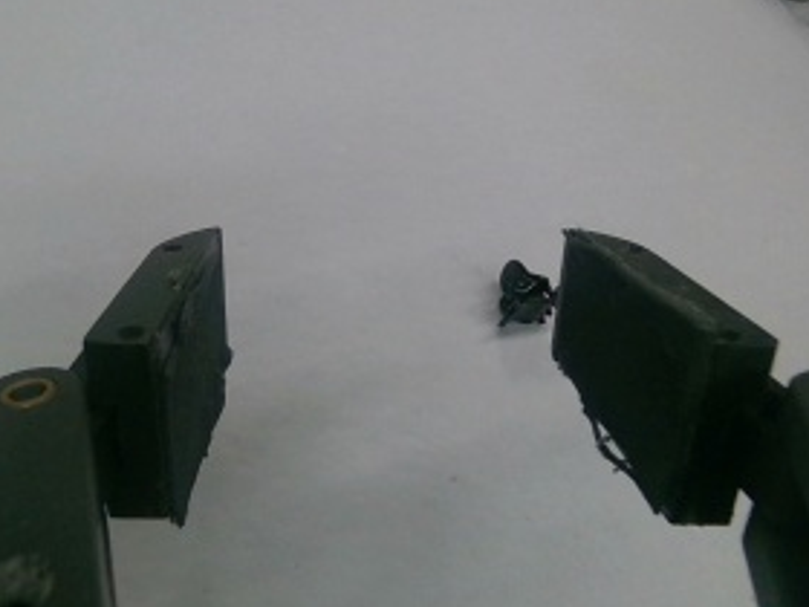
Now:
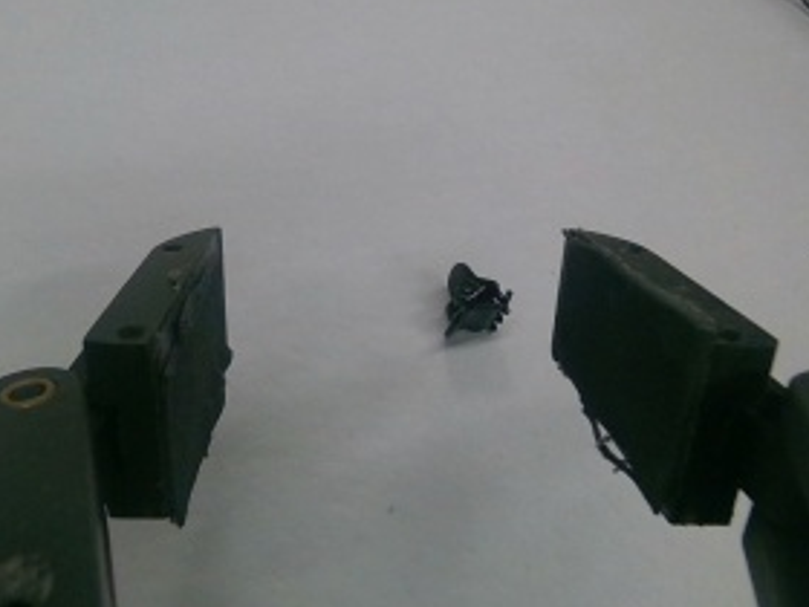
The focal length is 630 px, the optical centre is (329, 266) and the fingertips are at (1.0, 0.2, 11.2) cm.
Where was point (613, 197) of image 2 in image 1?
[640, 205]
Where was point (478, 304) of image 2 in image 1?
[529, 298]
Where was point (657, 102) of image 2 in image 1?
[683, 119]
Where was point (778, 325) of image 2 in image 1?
[799, 330]
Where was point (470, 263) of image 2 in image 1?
[521, 260]
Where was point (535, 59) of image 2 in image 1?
[563, 74]
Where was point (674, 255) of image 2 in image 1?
[702, 261]
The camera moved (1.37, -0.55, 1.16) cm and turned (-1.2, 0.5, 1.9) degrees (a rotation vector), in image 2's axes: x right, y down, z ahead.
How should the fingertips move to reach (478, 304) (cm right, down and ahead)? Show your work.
In image 1: (529, 298)
Lens distortion: small
Without the rotation = (529, 298) rotated by (1.2, -0.5, -1.9) degrees = (524, 278)
Disparity in x = 524 - 478 = 46 px
Pixels from centre = 524 - 329 = 195 px
Depth = (focal length × move right - pixels from centre × move ahead) / disparity = (630 × 1.37 - 195 × 1.16) / 46 = (863.1 - 226.2) / 46 = 636.9 / 46 = 13.8 cm
Right of the camera = (x - centre x) × depth / focal length = (478 - 329) × 13.8 / 630 = 3.3 cm
Down from the camera = (y - centre y) × depth / focal length = (304 - 266) × 13.8 / 630 = 0.8 cm
Offset = (right, down, depth) - fingertips = (3.3, 0.8, 13.8) - (1.0, 0.2, 11.2) = (2.3, 0.6, 2.6) cm
Between the fingers? no
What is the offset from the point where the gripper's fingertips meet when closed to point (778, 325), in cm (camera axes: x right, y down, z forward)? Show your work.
In image 1: (799, 330)
Lens distortion: small
Without the rotation = (799, 330) rotated by (1.2, -0.5, -1.9) degrees = (791, 301)
Disparity in y = 301 - 325 = -24 px
Pixels from centre = 301 - 266 = 35 px
Depth = (focal length × move down - pixels from centre × move ahead) / disparity = (630 × (-0.55) - 35 × 1.16) / (-24) = (-346.5 - 40.6) / (-24) = -387.1 / (-24) = 16.1 cm
Right of the camera = (x - centre x) × depth / focal length = (778 - 329) × 16.1 / 630 = 11.5 cm
Down from the camera = (y - centre y) × depth / focal length = (325 - 266) × 16.1 / 630 = 1.5 cm
Offset = (right, down, depth) - fingertips = (11.5, 1.5, 16.1) - (1.0, 0.2, 11.2) = (10.5, 1.3, 4.9) cm
Between the fingers? no
